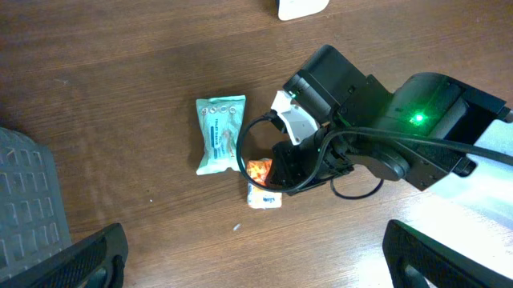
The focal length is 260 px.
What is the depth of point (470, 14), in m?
0.478
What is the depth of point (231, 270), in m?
0.415
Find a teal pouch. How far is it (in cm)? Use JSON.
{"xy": [221, 109], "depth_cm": 39.4}
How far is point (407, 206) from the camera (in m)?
0.442
